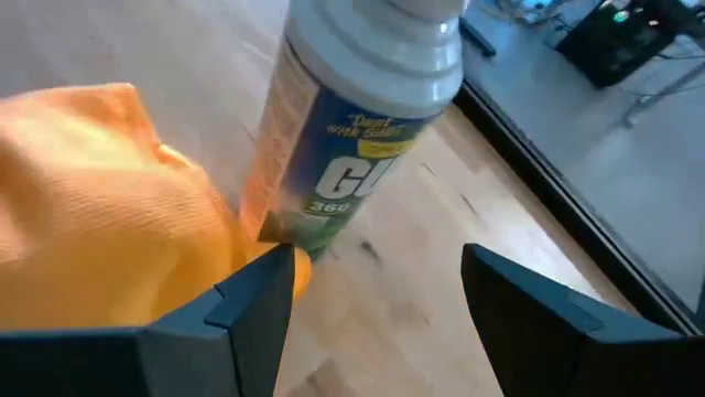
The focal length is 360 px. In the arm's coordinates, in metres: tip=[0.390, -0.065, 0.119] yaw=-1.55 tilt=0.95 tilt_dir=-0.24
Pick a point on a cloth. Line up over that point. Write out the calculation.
Cloth: at (123, 240)
Spot straight below the gripper: (294, 336)
Gap right in the image ≈ -0.090 m
Gap up in the image ≈ 0.021 m
Image right, in the arm's axes = (cos(yaw), sin(yaw)) = (cos(-1.55), sin(-1.55)) = (0.021, -1.000)
Image up, in the arm's axes = (-sin(yaw), cos(yaw)) = (1.000, 0.021)
Move = gap right · image right + gap up · image up = -0.090 · (0.021, -1.000) + 0.021 · (1.000, 0.021) = (0.019, 0.090) m
Target = tip + move = (0.390, -0.065) + (0.019, 0.090) = (0.409, 0.025) m
Length of the move = √(0.019² + 0.090²) = 0.092 m
Lined up to begin with (within 0.02 m)? 0.092 ≥ 0.02, so no
